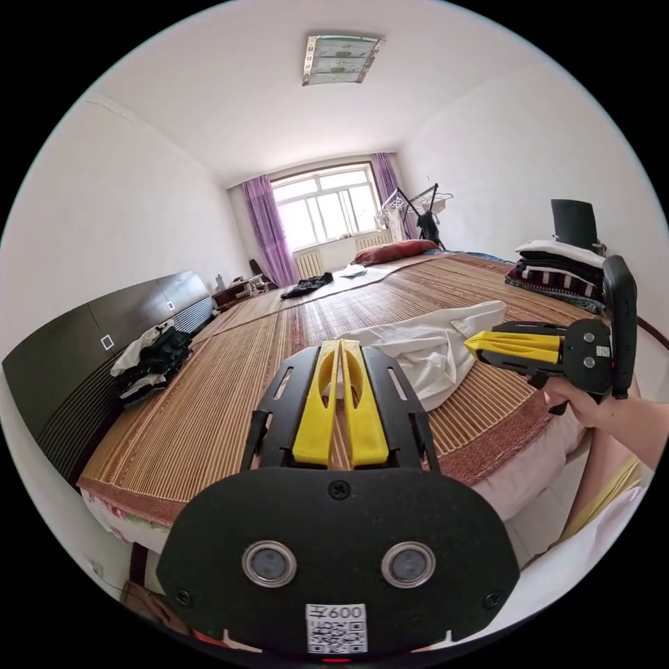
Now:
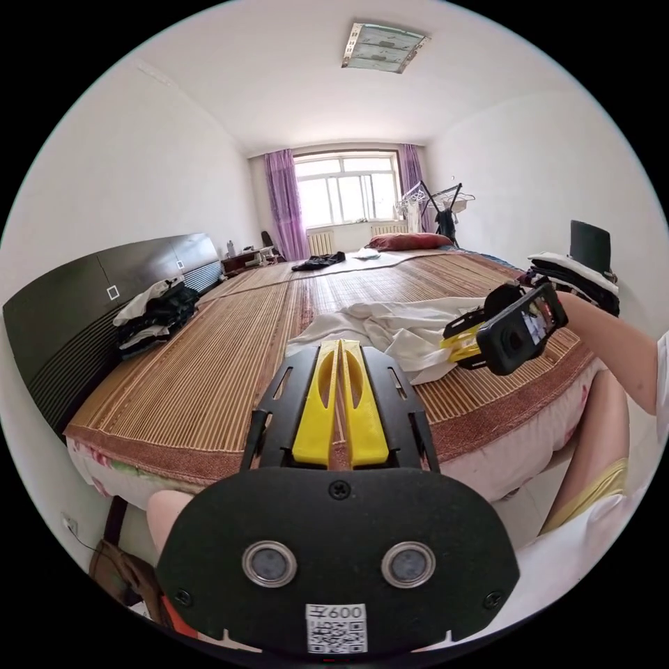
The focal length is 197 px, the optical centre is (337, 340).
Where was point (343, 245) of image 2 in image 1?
[330, 264]
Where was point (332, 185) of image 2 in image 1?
[312, 204]
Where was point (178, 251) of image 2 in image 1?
[167, 292]
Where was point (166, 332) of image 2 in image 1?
[163, 379]
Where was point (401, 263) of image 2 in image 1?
[388, 276]
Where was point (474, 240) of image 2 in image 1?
[458, 239]
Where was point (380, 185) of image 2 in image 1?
[358, 198]
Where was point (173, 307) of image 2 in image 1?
[166, 354]
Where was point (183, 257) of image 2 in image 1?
[173, 297]
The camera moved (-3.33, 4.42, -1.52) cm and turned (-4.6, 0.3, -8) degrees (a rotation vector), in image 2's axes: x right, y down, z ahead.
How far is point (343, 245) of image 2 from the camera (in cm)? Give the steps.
Same point in image 1: (330, 264)
Lens distortion: small
With the camera's turn undone = (330, 264) rotated by (4.6, -0.3, 8) degrees = (341, 245)
Parallax in x = 341 − 343 = -2 px, too small to triangulate
Estimated depth ≈ 416.9 cm
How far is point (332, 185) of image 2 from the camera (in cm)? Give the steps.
Same point in image 1: (312, 204)
Lens distortion: too large to triangulate
Estimated depth ≈ 352.7 cm
